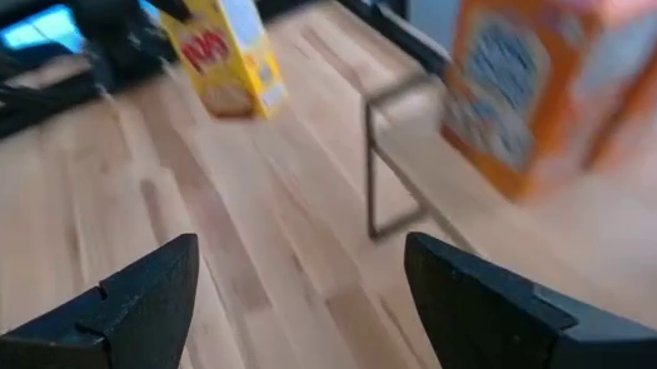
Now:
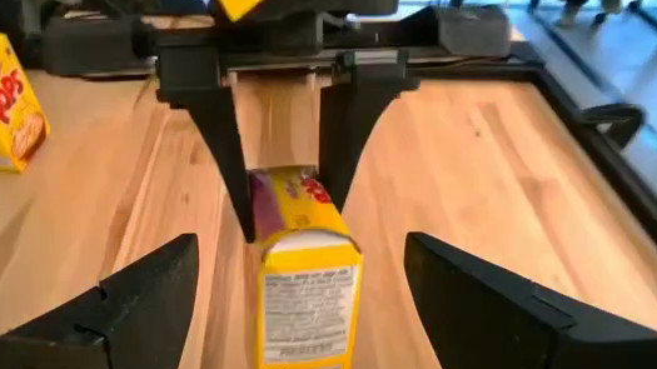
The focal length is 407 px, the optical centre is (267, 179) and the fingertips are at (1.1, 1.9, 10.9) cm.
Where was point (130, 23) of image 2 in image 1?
[4, 91]
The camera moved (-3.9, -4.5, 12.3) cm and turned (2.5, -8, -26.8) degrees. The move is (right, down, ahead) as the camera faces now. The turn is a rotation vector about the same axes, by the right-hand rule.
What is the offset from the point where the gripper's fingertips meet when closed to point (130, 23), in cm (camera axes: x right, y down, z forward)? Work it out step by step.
In image 1: (4, 91)
Lens distortion: small
With the camera's turn undone = (4, 91) rotated by (-2.5, 8, 26.8) degrees = (136, 26)
Disparity in x = 136 - 130 = 6 px, too small to triangulate
Estimated depth ~ 14.6 cm
Right of the camera = (x - centre x) * depth / focal length = (130 - 267) * 14.6 / 407 = -4.9 cm
Down from the camera = (y - centre y) * depth / focal length = (23 - 179) * 14.6 / 407 = -5.6 cm
From the fingertips = (right, down, depth) - fingertips = (-4.9, -5.6, 14.6) - (1.1, 1.9, 10.9) = (-6.0, -7.5, 3.7) cm
Would the fingertips close on that exact spot? no
